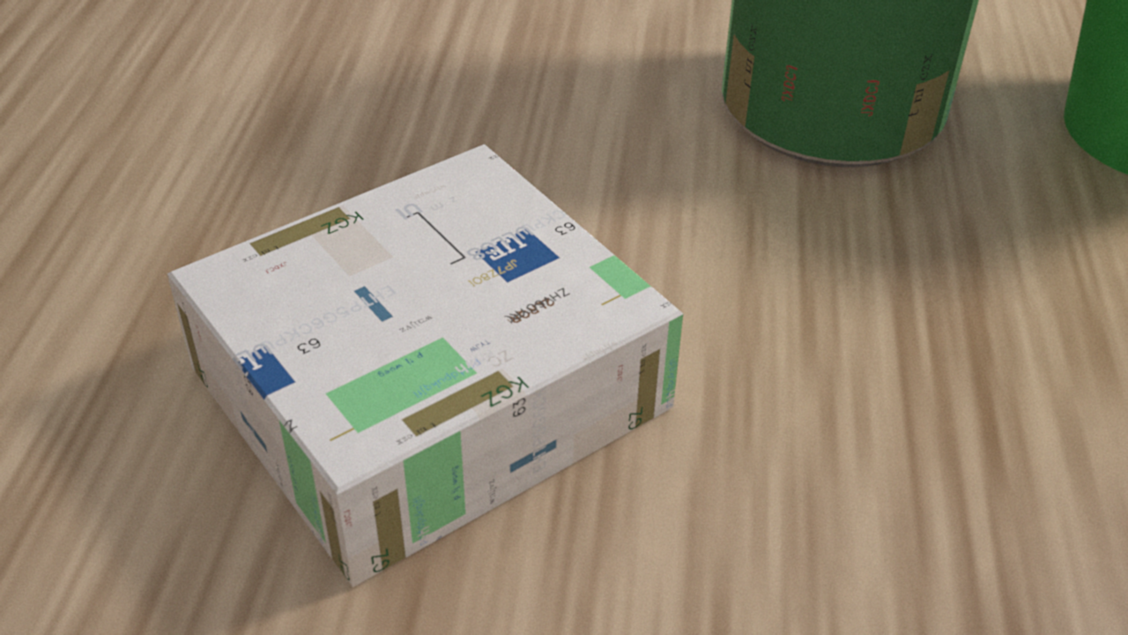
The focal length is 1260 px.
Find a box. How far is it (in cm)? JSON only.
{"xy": [425, 353], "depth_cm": 25.5}
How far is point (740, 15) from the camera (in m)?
0.344
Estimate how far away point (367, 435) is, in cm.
23.8
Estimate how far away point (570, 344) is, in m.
0.257
